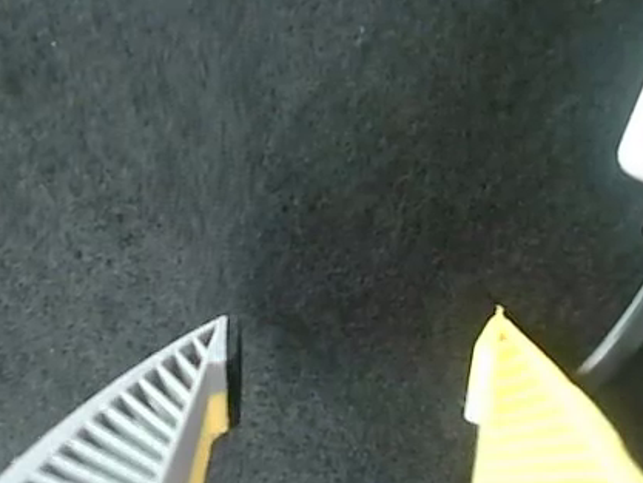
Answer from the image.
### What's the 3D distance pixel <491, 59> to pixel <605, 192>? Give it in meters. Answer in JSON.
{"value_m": 0.029}

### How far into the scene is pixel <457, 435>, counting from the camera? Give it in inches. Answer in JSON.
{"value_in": 5.1}

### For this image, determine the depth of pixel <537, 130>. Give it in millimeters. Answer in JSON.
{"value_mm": 118}

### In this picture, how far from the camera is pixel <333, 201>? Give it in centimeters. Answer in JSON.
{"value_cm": 12.4}

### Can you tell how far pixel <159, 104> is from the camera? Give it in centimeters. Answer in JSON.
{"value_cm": 12.5}

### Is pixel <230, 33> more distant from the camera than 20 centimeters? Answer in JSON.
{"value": false}

